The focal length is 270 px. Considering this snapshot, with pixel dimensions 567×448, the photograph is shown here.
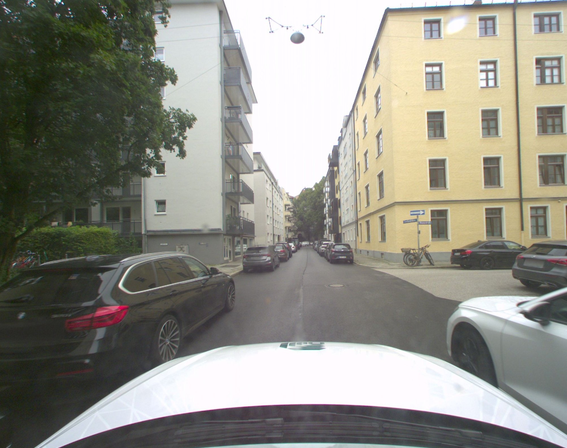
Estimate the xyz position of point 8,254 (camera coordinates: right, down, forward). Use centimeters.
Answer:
(-724, 81, 762)

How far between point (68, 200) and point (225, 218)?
13.4m

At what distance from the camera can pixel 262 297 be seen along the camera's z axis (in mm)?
7522

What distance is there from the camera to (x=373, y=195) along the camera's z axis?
23117 mm

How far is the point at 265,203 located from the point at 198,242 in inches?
900

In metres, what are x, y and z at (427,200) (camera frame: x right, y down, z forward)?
(9.46, -1.52, 17.42)

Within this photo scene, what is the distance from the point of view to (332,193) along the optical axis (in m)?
51.3

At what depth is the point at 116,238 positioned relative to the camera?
18.2 m

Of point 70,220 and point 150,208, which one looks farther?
point 70,220

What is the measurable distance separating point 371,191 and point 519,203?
10275mm

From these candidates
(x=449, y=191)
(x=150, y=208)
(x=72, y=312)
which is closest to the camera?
(x=72, y=312)

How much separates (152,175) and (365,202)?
2159 cm

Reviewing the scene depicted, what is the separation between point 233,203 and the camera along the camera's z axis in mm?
23723

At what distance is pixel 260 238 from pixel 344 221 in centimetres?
1277

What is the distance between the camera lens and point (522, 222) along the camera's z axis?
16.8m

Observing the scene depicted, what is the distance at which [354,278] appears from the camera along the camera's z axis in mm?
10257

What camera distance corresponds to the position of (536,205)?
16.8 metres

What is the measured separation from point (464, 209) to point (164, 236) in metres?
20.3

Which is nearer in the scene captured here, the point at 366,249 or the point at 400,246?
the point at 400,246

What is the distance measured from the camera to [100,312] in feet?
9.09

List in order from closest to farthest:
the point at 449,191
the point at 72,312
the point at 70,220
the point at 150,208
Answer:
the point at 72,312, the point at 449,191, the point at 150,208, the point at 70,220

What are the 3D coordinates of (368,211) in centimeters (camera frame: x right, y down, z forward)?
(799, -116, 2539)

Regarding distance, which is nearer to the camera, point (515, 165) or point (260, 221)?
point (515, 165)
